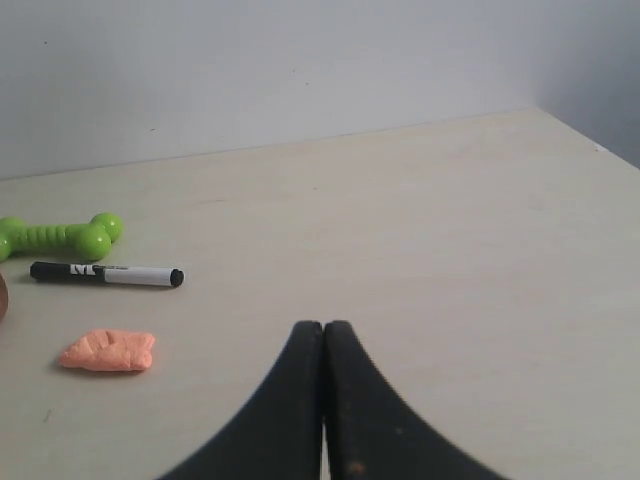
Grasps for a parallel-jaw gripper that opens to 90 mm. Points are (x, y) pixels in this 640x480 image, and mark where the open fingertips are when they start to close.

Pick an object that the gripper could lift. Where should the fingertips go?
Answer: [[68, 295], [107, 262]]

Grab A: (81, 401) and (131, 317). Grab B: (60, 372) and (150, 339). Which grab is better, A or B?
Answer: A

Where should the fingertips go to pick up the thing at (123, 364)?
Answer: [[90, 386], [122, 328]]

